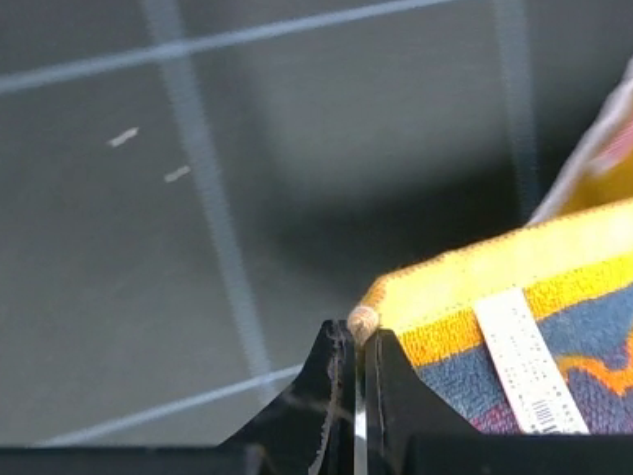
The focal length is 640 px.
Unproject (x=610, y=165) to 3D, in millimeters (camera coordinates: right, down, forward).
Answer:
(102, -25, 215)

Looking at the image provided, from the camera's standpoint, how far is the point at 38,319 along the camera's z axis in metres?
0.198

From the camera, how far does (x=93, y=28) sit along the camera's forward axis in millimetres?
181

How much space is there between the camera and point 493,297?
0.534 feet

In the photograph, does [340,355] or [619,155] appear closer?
[340,355]

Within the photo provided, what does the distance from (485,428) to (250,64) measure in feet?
0.396

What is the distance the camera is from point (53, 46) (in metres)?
0.181

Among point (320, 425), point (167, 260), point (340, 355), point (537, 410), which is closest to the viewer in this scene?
point (320, 425)

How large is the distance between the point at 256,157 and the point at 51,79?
2.34 inches

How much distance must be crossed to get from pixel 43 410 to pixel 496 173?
0.543ft

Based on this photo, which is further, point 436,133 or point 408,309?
point 436,133

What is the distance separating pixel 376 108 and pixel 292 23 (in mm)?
35

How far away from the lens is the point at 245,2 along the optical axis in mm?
187

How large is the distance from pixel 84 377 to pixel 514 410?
133 mm

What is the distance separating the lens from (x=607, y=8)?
20.7cm

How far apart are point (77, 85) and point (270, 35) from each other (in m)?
0.055

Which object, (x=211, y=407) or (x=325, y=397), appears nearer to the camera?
(x=325, y=397)

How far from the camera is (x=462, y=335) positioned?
15.9cm

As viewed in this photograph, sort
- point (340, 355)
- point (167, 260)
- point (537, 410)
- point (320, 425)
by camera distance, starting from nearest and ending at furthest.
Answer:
point (320, 425)
point (340, 355)
point (537, 410)
point (167, 260)

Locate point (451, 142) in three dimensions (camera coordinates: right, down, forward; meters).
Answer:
(0.044, -0.031, 0.209)

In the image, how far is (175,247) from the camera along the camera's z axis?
201mm

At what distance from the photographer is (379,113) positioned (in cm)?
20.2

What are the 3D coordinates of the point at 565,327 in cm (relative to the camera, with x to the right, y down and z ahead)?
(6.7, 2.4, 16.6)
